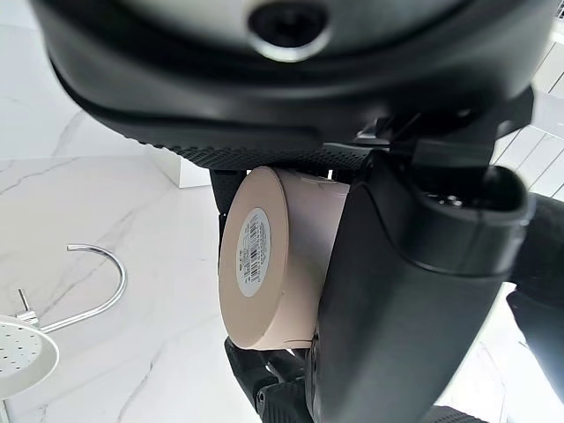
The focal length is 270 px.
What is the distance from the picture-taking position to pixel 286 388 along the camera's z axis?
11.1 centimetres

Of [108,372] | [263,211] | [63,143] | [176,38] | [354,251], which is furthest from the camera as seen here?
[63,143]

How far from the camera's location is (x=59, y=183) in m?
0.564

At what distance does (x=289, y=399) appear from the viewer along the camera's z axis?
106mm

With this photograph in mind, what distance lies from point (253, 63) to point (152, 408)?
0.467 metres

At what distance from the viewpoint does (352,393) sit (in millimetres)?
70

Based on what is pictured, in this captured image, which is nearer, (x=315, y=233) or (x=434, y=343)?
(x=434, y=343)

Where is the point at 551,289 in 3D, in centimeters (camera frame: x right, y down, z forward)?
(6.9, 1.8, 7.0)

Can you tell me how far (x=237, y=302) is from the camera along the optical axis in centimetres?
9.8

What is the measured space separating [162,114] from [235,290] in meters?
0.067

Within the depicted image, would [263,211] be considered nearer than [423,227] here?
No

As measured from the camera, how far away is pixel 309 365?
0.084 metres

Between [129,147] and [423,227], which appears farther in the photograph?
[129,147]

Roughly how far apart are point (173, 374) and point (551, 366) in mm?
457

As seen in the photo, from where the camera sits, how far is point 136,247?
0.514 meters

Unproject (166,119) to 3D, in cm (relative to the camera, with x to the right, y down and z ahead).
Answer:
(-2.8, -2.2, 5.8)

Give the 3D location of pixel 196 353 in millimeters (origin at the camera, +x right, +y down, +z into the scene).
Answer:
(-159, 214, 429)

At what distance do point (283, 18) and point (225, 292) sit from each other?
0.310 feet

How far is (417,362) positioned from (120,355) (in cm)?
46.7

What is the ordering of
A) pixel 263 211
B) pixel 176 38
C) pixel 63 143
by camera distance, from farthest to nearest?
pixel 63 143 > pixel 263 211 > pixel 176 38

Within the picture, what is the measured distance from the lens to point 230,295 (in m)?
0.104

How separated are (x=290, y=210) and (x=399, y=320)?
0.042m

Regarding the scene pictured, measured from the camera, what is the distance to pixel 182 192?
667mm
